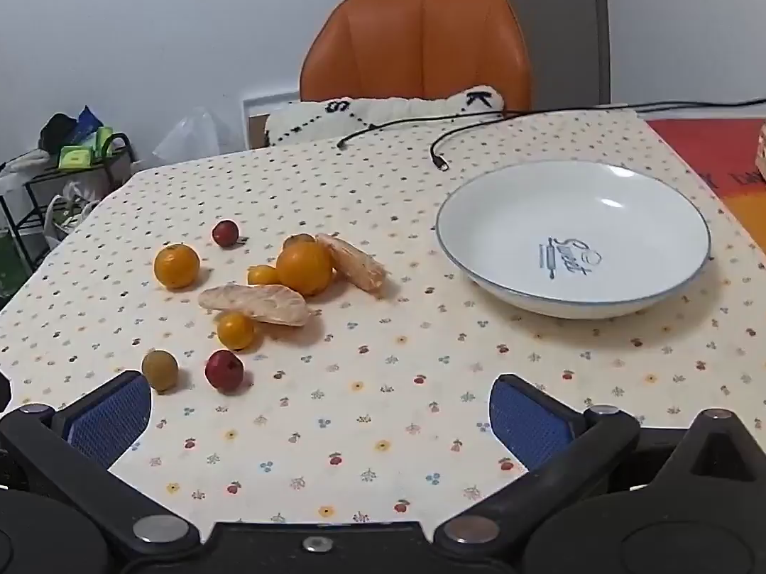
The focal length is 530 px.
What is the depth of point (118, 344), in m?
0.397
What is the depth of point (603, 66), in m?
1.693
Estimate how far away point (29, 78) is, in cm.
196.7
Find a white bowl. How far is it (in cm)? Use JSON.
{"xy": [560, 238], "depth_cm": 39.6}
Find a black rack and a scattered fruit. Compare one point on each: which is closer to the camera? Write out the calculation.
Black rack: at (111, 154), depth ≈ 193.8 cm
Scattered fruit: at (178, 263), depth ≈ 44.1 cm
Comparison: 44.1 < 193.8
Closer to the camera: scattered fruit
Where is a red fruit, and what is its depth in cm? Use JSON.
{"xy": [225, 234], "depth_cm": 49.2}
